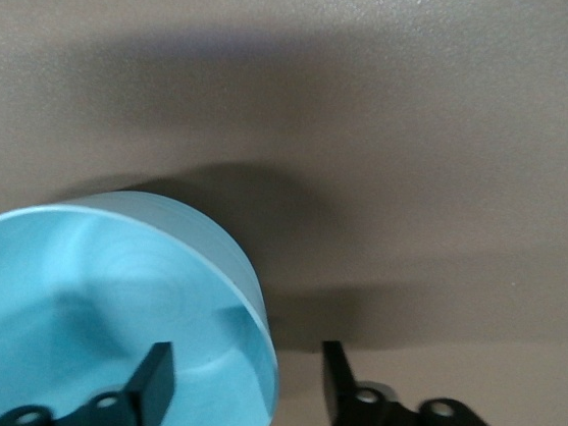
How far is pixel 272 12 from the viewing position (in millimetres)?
125

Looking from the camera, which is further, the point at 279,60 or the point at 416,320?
the point at 416,320

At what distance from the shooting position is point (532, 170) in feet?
0.454

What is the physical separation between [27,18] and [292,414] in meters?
0.198

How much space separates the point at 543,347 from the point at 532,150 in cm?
8.6

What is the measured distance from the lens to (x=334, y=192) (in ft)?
0.484

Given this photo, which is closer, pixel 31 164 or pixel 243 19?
pixel 243 19

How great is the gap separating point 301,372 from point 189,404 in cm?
5.2

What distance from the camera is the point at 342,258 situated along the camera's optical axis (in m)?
0.158

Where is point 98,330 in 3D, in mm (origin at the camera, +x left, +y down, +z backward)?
(84, 54, -176)

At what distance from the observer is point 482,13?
0.398 feet

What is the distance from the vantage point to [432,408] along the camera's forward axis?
10.6cm

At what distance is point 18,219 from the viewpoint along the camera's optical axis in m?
0.129

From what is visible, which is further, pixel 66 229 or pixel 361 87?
pixel 66 229

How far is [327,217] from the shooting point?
152mm

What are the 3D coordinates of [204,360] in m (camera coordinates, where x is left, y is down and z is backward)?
(0.037, 0.068, -0.180)

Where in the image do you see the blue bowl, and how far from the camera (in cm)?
(67, 318), 16.9 cm

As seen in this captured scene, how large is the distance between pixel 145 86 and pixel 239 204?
0.177 feet
